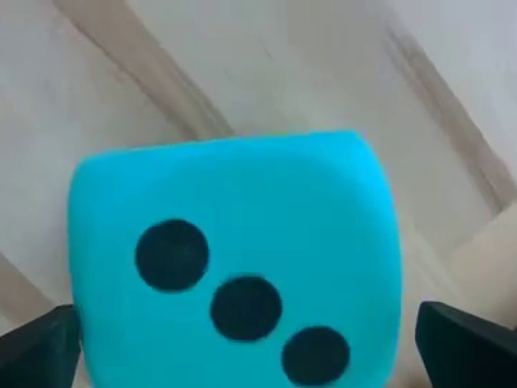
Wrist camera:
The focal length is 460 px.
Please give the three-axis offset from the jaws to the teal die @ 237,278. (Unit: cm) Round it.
1 cm to the left, 1 cm up and 1 cm forward

